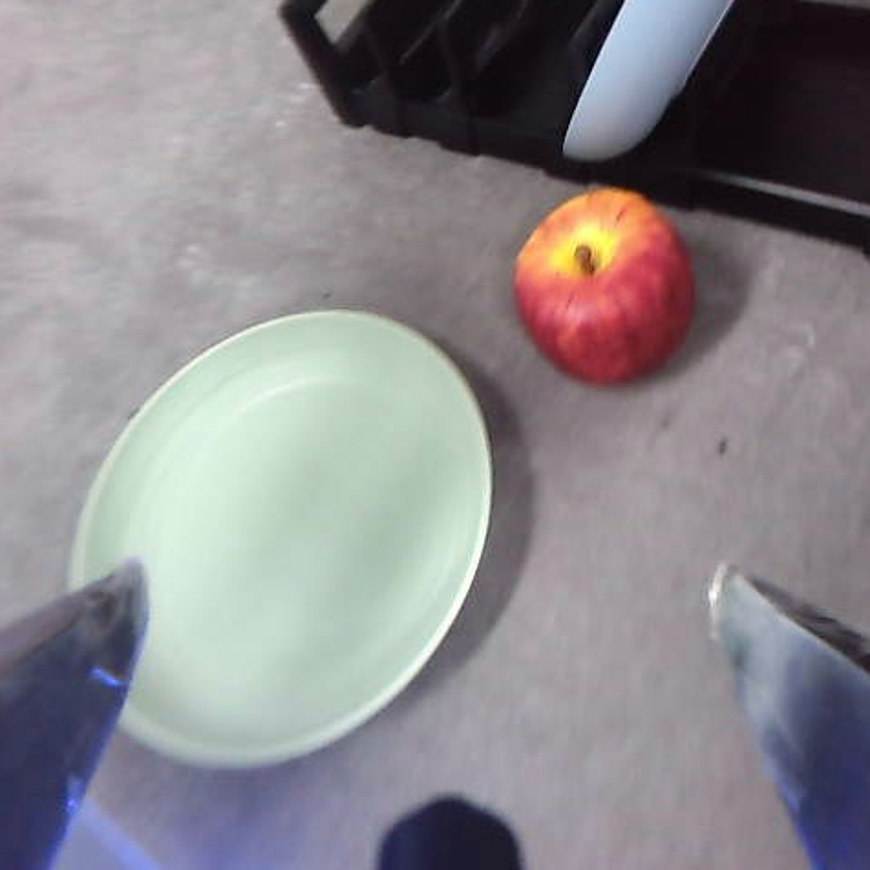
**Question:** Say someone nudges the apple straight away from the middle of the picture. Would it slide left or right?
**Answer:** Right

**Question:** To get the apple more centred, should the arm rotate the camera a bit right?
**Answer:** Yes

